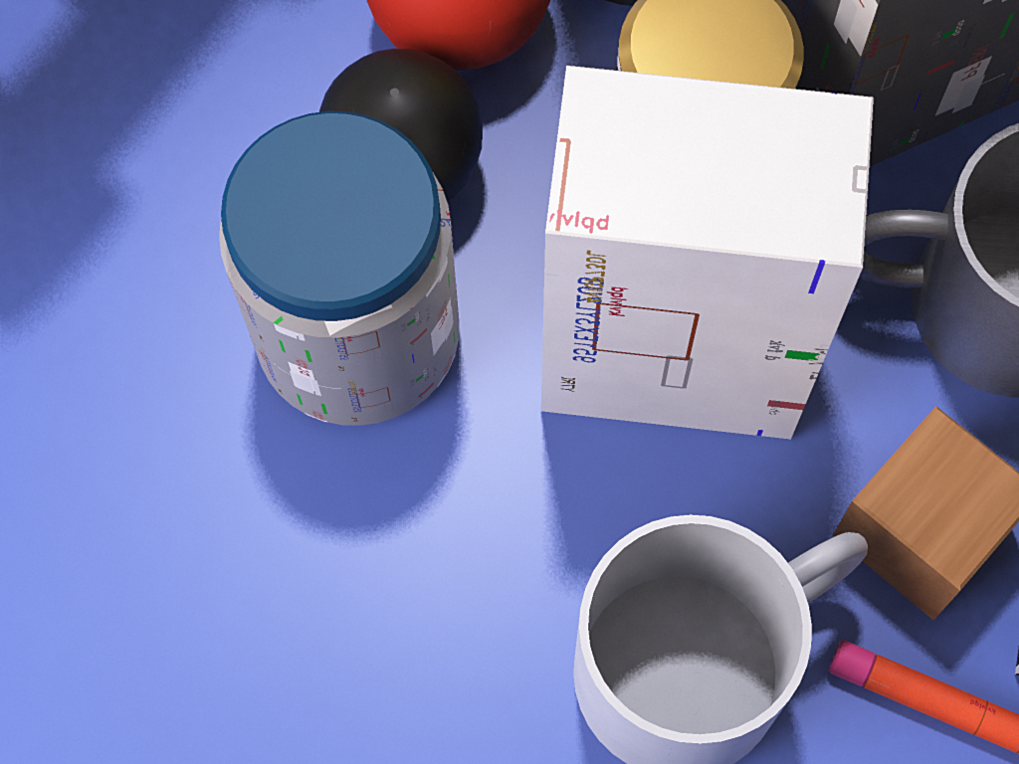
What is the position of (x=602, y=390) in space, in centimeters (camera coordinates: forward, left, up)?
(72.4, -3.5, -0.3)

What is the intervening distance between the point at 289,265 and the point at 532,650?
182mm

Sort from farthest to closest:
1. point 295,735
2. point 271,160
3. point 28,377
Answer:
point 28,377 → point 295,735 → point 271,160

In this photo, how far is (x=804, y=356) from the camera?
667 mm

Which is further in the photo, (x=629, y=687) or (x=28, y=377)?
(x=28, y=377)

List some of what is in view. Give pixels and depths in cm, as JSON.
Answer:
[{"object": "box", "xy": [699, 248], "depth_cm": 59.4}]

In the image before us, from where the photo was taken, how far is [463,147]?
74.3 centimetres

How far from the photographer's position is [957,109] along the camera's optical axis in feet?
2.554

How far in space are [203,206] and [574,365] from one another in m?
0.186

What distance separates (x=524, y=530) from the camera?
0.739m

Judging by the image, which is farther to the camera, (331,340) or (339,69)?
(339,69)

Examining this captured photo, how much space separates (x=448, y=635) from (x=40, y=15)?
0.326m

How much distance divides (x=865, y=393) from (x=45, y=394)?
1.076 feet

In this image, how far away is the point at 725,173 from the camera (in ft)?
1.975

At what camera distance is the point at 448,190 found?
2.464 feet

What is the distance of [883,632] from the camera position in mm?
725

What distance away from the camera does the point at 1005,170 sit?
740 millimetres

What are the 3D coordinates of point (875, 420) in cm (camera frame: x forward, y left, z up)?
(75.4, -14.5, -1.5)
